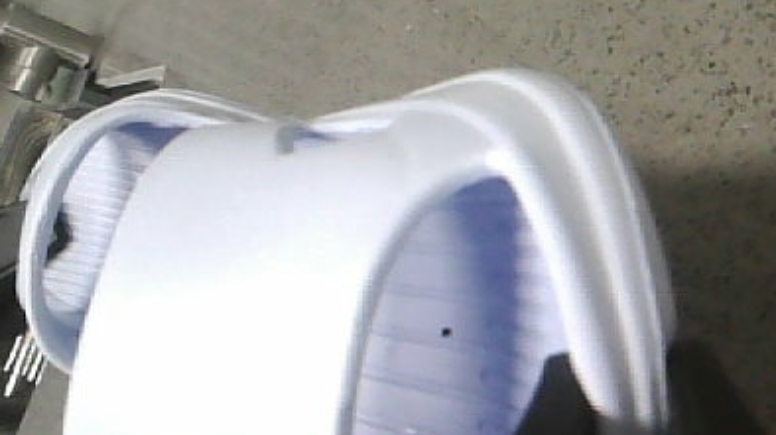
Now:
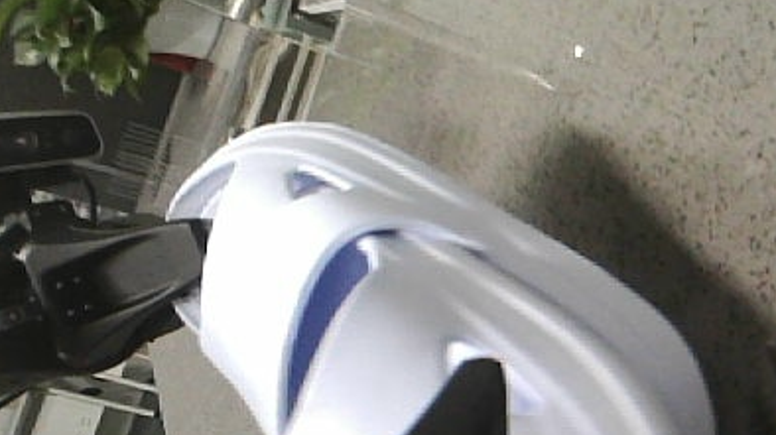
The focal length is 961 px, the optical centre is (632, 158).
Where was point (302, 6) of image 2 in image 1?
[98, 80]
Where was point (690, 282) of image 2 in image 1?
hidden
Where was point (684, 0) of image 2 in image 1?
[587, 18]
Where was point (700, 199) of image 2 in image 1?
hidden
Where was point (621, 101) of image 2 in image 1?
hidden
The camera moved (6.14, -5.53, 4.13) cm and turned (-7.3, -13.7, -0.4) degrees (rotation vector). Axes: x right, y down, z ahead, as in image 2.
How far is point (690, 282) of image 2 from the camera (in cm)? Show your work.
In image 1: hidden, so can't triangulate
Depth ≈ 30.6 cm
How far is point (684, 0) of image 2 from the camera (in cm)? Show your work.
In image 1: (587, 18)
Lens distortion: small
With the camera's turn undone = (587, 18) rotated by (7.3, 13.7, 0.4) degrees = (823, -114)
Shift in x = 823 - 684 = 139 px
Pixels from centre = 823 - 632 = 191 px
Depth = (focal length × move right - pixels from centre × move ahead) / shift = (961 × 6.14 - 191 × 4.13) / 139 = (5900.54 - 788.83) / 139 = 5111.71 / 139 = 36.8 cm
